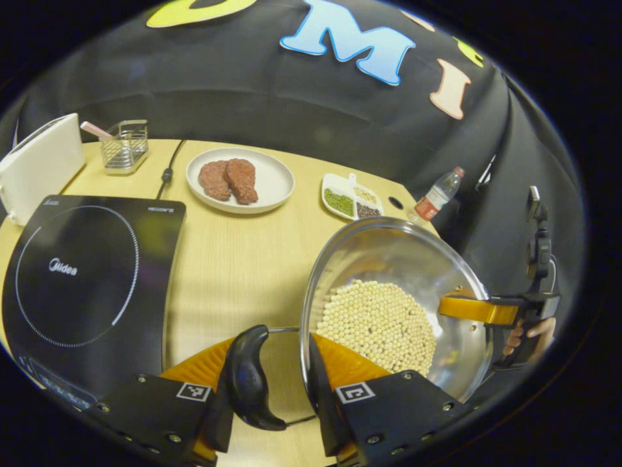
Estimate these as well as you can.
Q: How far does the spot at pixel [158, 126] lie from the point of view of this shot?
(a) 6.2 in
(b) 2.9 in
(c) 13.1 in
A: (c) 13.1 in
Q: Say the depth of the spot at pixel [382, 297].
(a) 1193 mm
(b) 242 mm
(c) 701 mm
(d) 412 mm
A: (b) 242 mm
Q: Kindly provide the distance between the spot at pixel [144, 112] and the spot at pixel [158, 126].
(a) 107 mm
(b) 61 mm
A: (b) 61 mm
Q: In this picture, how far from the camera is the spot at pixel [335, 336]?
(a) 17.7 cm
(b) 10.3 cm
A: (a) 17.7 cm
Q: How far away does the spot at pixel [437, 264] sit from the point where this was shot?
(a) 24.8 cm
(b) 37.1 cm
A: (a) 24.8 cm
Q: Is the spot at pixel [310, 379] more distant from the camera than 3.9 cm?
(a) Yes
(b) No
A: (a) Yes
